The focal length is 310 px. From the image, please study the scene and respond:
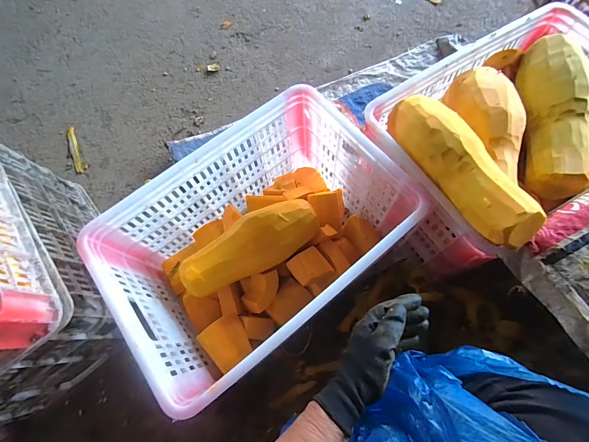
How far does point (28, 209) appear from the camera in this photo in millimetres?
567

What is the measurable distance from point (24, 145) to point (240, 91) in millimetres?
655

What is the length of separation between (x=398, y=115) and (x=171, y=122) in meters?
0.666

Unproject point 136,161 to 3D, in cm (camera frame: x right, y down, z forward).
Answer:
(-44.8, -16.9, 86.8)

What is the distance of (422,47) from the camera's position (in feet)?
3.182

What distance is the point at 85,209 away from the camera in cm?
77.9

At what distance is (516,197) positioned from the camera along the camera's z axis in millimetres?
416

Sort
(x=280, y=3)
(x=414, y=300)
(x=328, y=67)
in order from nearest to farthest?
(x=414, y=300), (x=328, y=67), (x=280, y=3)

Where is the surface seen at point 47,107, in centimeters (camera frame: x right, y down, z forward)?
(-77.6, -35.5, 96.2)

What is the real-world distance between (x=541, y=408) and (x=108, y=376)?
0.767 metres

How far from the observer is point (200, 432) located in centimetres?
61.3

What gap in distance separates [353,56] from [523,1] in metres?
0.658

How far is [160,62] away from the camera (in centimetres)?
99.1

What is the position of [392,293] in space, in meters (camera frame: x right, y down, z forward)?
(0.229, 0.169, 0.716)

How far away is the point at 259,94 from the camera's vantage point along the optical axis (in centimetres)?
93.9

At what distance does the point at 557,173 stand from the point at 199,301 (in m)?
0.707

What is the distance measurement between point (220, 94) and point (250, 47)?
21.6 centimetres

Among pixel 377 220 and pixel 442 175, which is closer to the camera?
pixel 442 175

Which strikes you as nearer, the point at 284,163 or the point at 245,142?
the point at 245,142

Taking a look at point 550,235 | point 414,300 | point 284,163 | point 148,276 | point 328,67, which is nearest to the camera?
point 414,300

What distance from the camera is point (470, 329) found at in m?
0.665

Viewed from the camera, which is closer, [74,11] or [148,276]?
[148,276]

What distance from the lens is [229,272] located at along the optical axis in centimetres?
59.7
